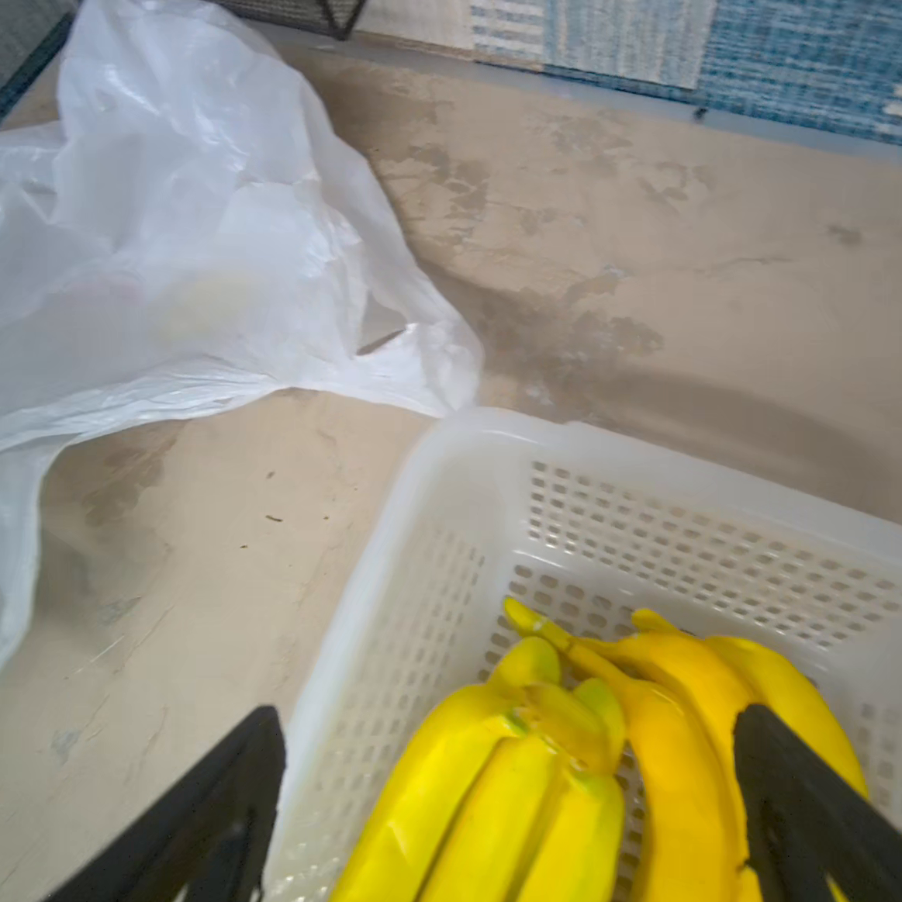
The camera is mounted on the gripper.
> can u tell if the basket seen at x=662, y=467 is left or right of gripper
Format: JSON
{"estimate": "right"}
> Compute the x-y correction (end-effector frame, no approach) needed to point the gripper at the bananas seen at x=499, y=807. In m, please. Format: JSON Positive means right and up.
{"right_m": -0.006, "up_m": -0.132}
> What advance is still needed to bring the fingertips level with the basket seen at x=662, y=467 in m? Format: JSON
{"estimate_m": 0.135}
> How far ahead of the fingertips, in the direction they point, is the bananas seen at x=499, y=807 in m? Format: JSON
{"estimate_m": 0.068}
